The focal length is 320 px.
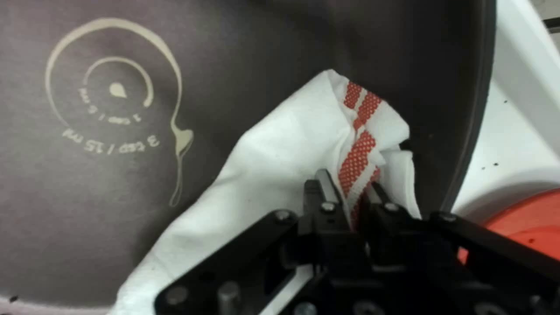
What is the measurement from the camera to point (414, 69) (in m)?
0.161

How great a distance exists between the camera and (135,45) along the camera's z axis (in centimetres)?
14.4

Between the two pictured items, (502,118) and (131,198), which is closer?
(131,198)

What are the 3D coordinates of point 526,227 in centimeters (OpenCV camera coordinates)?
(17.0, 4.8, 22.3)

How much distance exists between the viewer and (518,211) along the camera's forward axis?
21.0 centimetres

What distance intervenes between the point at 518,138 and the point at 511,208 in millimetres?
49

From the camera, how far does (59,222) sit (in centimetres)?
15.6

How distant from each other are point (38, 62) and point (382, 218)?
0.513 ft

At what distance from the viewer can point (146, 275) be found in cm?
15.2

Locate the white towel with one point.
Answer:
[280, 162]

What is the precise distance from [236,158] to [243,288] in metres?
0.082

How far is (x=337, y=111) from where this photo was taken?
0.520 feet

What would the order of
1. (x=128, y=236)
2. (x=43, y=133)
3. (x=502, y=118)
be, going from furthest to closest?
(x=502, y=118), (x=128, y=236), (x=43, y=133)

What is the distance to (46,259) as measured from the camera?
0.158 meters

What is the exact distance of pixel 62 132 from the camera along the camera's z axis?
14.6 cm

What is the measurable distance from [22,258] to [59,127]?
0.222 feet

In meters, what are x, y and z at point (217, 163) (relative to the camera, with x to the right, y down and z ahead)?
(-0.033, 0.003, 0.169)

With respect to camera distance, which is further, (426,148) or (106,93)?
(426,148)
